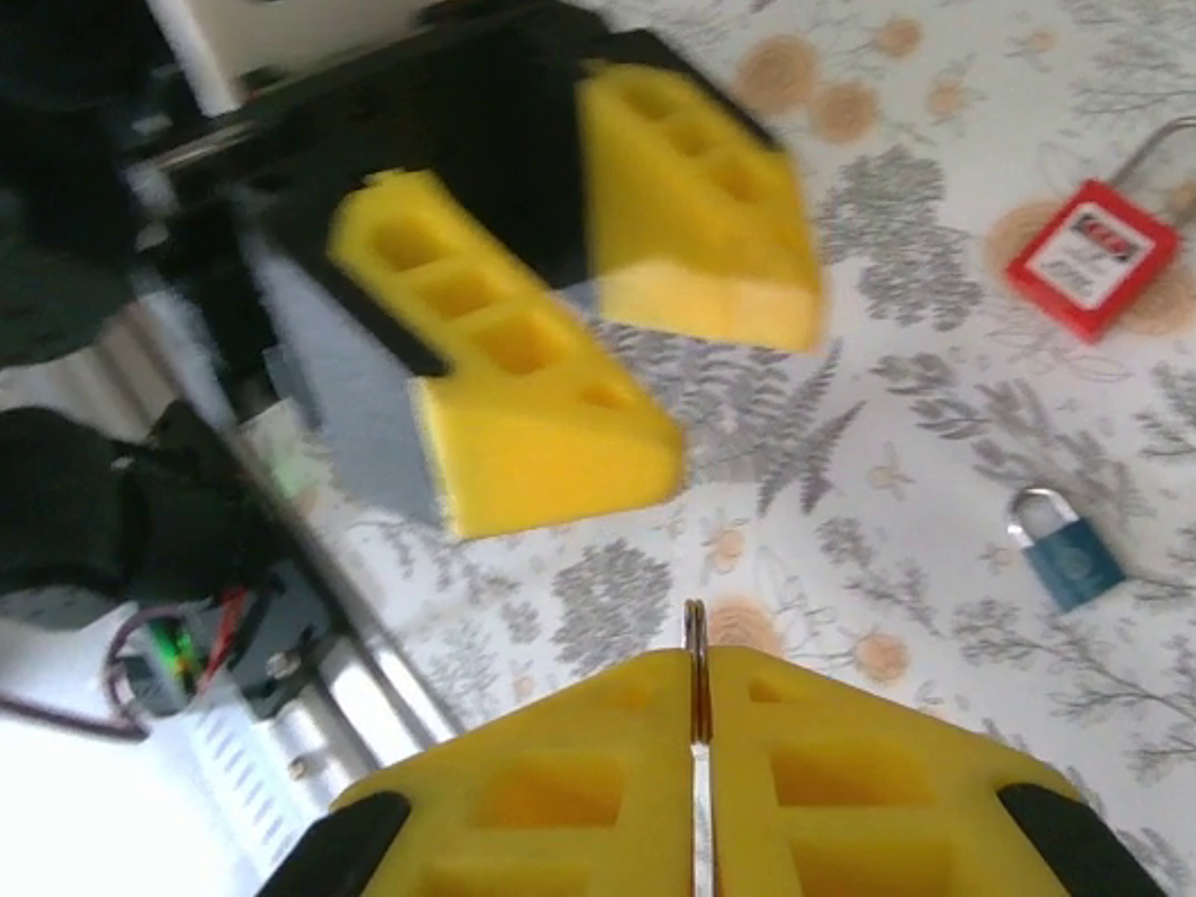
Q: Does the photo show a small blue padlock?
A: Yes
Q: Report the depth value at the red padlock. Answer 'NOT_FOUND' if you can't see it.
A: Roughly 30.4 cm
